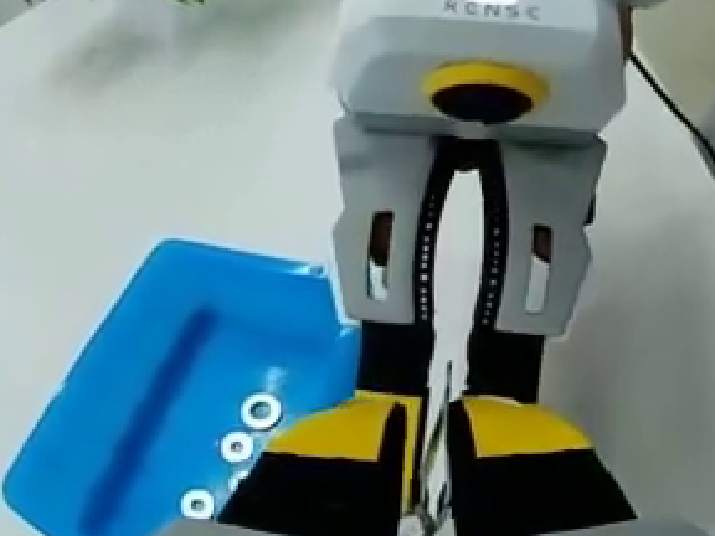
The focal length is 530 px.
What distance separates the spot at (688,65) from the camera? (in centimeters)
~200.1cm

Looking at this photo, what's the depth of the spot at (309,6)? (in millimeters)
~681mm

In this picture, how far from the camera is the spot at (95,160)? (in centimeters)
~44.3cm

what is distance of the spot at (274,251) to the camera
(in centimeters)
~34.0cm

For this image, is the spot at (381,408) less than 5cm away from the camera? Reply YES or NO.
NO

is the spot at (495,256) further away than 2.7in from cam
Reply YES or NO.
YES

